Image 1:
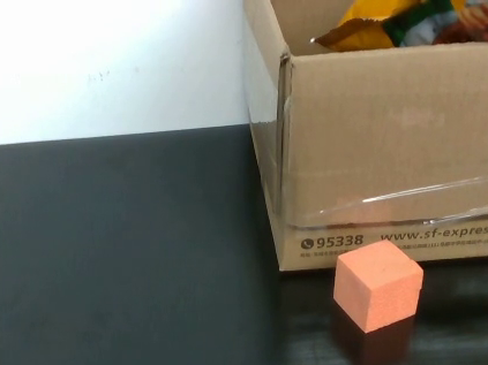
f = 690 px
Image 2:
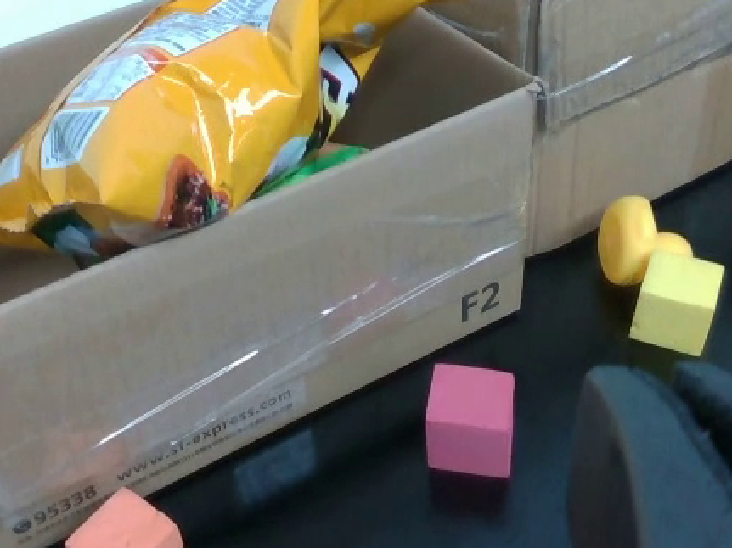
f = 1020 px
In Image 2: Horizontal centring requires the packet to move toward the right.
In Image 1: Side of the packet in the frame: right.
